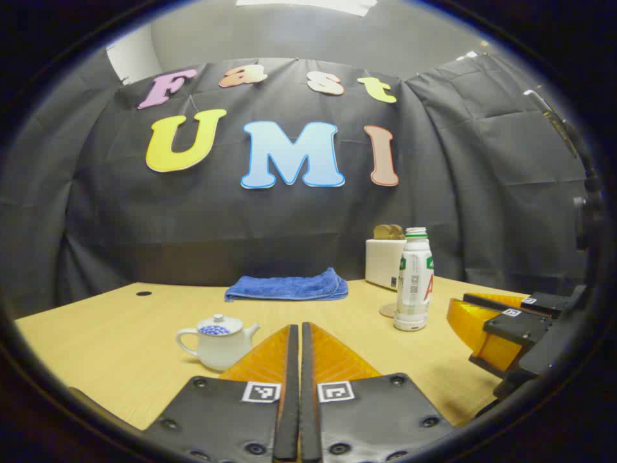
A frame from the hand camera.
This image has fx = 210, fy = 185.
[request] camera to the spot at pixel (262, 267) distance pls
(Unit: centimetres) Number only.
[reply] 71.0
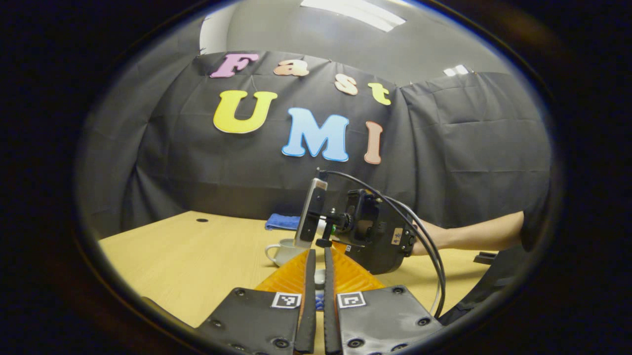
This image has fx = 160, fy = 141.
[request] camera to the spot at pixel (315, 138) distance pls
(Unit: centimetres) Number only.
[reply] 86.5
